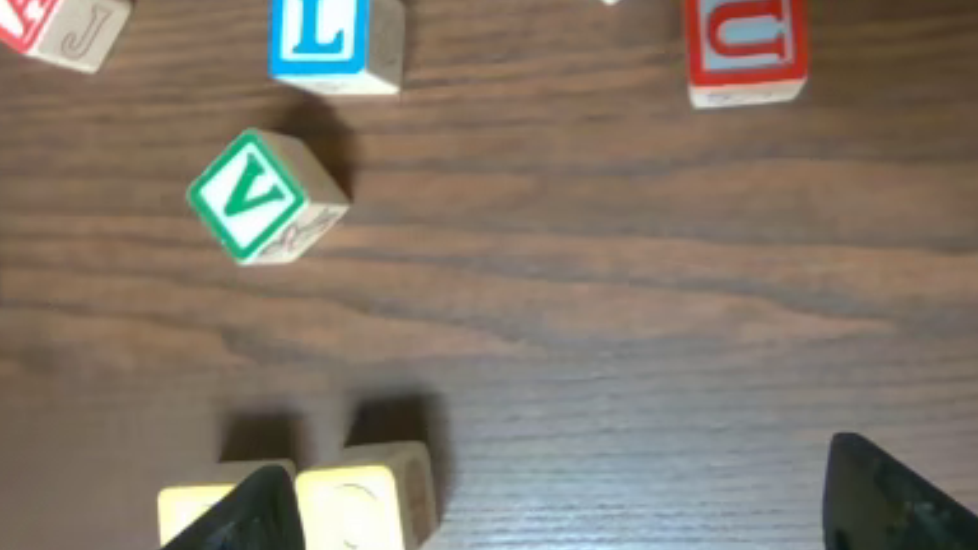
Prompt: If someone said the camera shows the plain-looking yellow block at (370, 510) on the gripper's left, would you agree or disagree?
Response: Agree

Prompt: If the red-lettered cube at (742, 6) were slid right in the camera's view with the gripper held still, would the two get closer?
Response: No

Prompt: Would at least one of these be false in the camera view: 'the plain-looking yellow block at (370, 510) is right of the gripper', 'the gripper is left of the plain-looking yellow block at (370, 510)'?
Response: Yes

Prompt: If the camera were rotated 180 degrees about its viewing axis, would the red-lettered cube at (742, 6) appear to the left of the gripper?
Response: Yes

